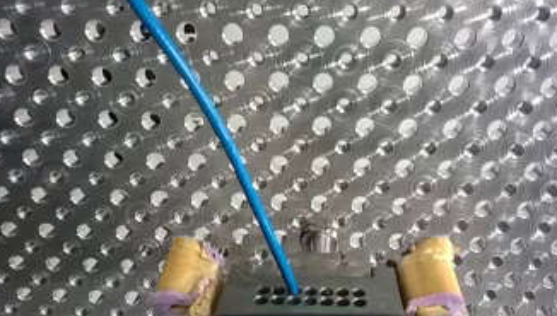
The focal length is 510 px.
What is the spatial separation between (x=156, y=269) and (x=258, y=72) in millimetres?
119

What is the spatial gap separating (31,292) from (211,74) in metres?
0.160

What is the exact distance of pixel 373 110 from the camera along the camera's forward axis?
0.234 m

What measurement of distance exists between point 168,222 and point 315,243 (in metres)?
0.076

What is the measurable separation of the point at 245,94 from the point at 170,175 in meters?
0.056

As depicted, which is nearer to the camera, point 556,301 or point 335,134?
point 335,134

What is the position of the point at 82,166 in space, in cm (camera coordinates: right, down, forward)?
(-9.5, 0.4, 25.6)

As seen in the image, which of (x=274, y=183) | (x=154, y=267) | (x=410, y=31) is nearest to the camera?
(x=410, y=31)

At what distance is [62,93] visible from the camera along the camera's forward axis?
0.244 meters

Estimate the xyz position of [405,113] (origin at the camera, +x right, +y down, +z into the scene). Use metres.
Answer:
(0.058, -0.020, 0.233)

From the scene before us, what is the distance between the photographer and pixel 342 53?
22.6cm

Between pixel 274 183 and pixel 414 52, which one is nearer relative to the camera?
pixel 414 52

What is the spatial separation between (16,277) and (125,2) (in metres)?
0.160

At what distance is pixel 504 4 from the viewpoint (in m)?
0.214

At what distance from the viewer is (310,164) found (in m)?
0.245

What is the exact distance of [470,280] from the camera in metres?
0.261

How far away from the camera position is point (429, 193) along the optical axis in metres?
0.245

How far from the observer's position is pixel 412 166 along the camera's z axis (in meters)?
0.241

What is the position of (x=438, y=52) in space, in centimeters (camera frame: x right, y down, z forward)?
(6.9, -4.6, 22.3)

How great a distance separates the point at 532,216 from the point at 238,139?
14.7 cm

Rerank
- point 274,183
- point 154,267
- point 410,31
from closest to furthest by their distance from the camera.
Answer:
point 410,31 < point 274,183 < point 154,267

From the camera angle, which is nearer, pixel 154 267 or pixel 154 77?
pixel 154 77

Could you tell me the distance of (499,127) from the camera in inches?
9.11
